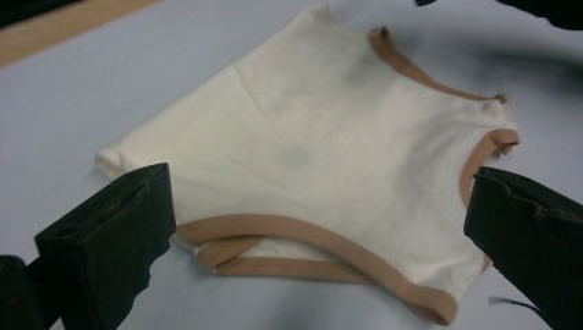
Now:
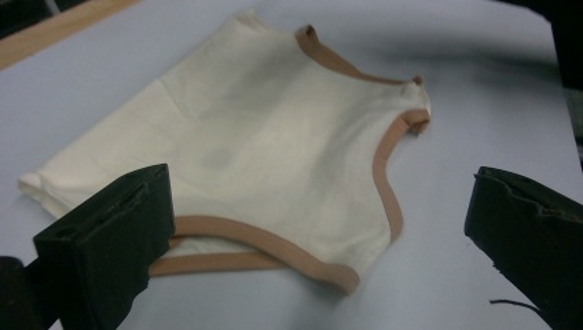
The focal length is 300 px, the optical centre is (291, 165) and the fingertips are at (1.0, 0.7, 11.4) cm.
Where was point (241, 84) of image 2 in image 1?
[315, 81]
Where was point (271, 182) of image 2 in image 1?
[353, 188]
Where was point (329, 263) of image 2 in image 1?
[420, 285]
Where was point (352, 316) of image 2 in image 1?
out of view
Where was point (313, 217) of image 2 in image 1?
[401, 233]
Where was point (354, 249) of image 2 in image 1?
[448, 274]
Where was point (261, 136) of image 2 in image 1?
[339, 138]
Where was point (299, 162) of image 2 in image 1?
[380, 171]
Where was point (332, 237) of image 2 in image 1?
[423, 256]
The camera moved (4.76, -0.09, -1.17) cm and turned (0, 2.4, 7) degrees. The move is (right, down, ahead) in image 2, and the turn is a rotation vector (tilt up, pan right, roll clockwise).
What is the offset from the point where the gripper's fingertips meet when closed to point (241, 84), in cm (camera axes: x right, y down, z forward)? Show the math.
Same point in image 1: (315, 81)
Lens distortion: small
Corrected for the turn = (315, 81) rotated by (0, -2.4, -7) degrees = (292, 80)
Disparity in x = 292 - 241 = 51 px
Pixels from centre = 292 - 291 = 1 px
Depth = (focal length × move right - pixels from centre × move ahead) / disparity = (300 × 4.76 - 1 × (-1.17)) / 51 = (1428 - (-1.17)) / 51 = 1429.17 / 51 = 28.0 cm
Right of the camera = (x - centre x) × depth / focal length = (241 - 291) × 28.0 / 300 = -4.7 cm
Down from the camera = (y - centre y) × depth / focal length = (84 - 165) × 28.0 / 300 = -7.6 cm
From the fingertips = (right, down, depth) - fingertips = (-4.7, -7.6, 28.0) - (1.0, 0.7, 11.4) = (-5.7, -8.3, 16.6) cm
Between the fingers? no
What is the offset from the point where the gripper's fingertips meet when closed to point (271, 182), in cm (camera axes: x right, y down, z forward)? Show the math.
Same point in image 1: (353, 188)
Lens distortion: small
Corrected for the turn = (353, 188) rotated by (0, -2.4, -7) degrees = (342, 181)
Disparity in x = 342 - 271 = 71 px
Pixels from centre = 342 - 291 = 51 px
Depth = (focal length × move right - pixels from centre × move ahead) / disparity = (300 × 4.76 - 51 × (-1.17)) / 71 = (1428 - (-59.67)) / 71 = 1487.67 / 71 = 21.0 cm
Right of the camera = (x - centre x) × depth / focal length = (271 - 291) × 21.0 / 300 = -1.4 cm
Down from the camera = (y - centre y) × depth / focal length = (182 - 165) × 21.0 / 300 = 1.2 cm
From the fingertips = (right, down, depth) - fingertips = (-1.4, 1.2, 21.0) - (1.0, 0.7, 11.4) = (-2.4, 0.5, 9.6) cm
Between the fingers? no
